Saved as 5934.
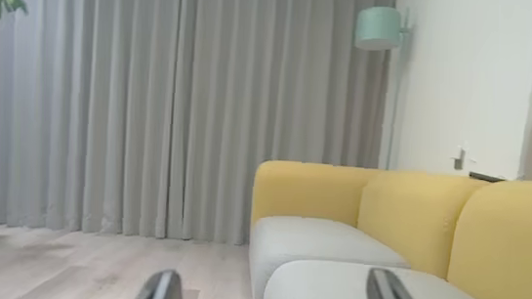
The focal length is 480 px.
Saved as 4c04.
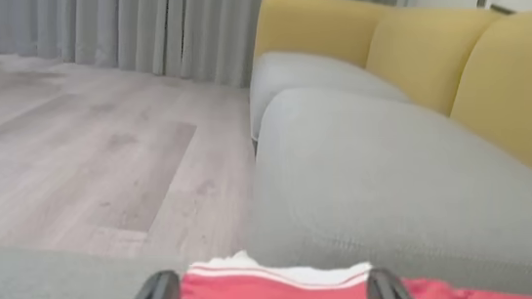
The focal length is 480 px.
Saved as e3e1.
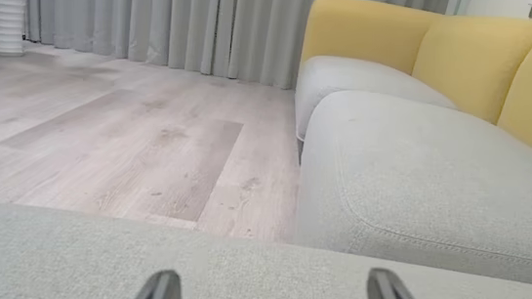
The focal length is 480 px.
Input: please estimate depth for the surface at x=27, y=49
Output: 3.41 m.
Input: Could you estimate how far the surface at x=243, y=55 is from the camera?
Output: 3.66 m.
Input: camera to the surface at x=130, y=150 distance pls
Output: 1.73 m.
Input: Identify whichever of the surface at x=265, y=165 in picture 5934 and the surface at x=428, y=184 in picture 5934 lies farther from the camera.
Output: The surface at x=265, y=165 in picture 5934.
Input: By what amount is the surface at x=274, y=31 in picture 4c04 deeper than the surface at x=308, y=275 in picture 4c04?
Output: 2.42 m.
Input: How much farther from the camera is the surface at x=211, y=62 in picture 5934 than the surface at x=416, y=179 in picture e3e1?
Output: 2.92 m.
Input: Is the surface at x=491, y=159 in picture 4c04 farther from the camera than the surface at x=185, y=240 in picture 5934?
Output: No.
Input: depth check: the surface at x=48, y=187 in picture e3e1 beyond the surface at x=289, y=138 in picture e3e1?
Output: No.
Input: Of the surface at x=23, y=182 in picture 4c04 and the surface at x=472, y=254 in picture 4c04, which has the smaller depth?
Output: The surface at x=472, y=254 in picture 4c04.
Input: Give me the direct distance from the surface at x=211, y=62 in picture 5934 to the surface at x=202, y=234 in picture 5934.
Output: 1.25 m.
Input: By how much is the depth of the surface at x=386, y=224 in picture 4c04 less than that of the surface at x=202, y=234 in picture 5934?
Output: 3.00 m.
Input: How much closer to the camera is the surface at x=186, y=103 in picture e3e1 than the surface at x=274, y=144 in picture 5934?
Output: 1.05 m.
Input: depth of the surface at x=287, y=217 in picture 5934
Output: 2.75 m.
